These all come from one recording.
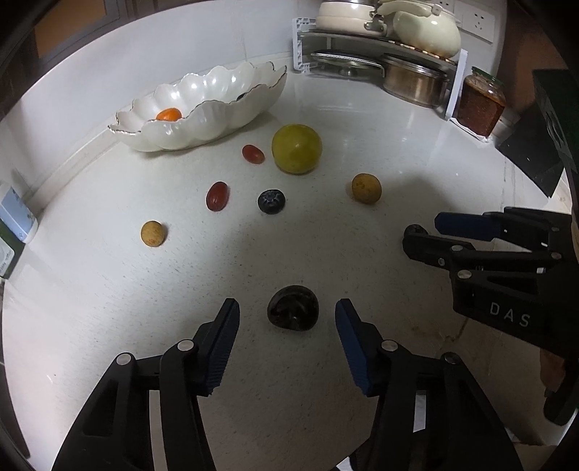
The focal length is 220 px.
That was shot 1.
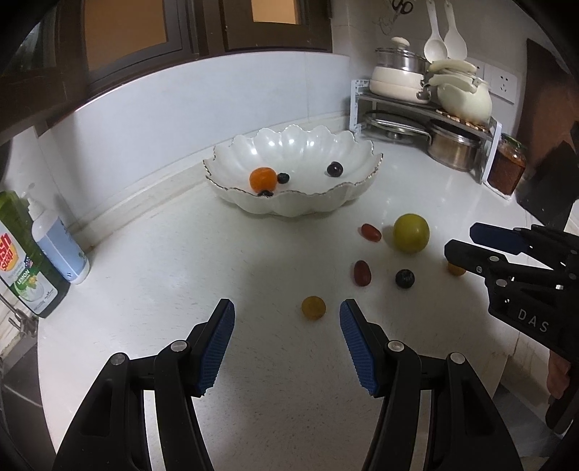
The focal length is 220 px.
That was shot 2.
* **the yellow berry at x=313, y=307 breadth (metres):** 0.02
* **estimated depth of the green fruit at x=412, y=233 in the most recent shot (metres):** 0.23
